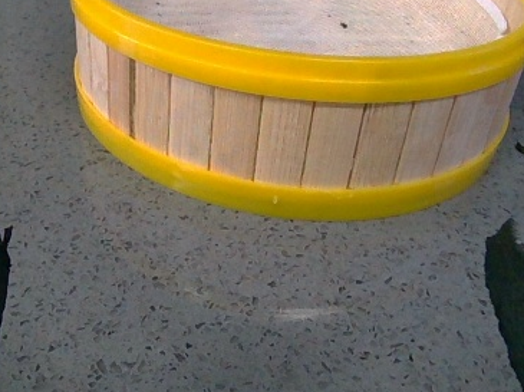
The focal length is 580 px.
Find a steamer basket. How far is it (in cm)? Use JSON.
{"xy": [263, 131], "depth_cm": 20.7}
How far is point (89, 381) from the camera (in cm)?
16.2
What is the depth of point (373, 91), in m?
0.192
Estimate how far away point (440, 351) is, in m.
0.175
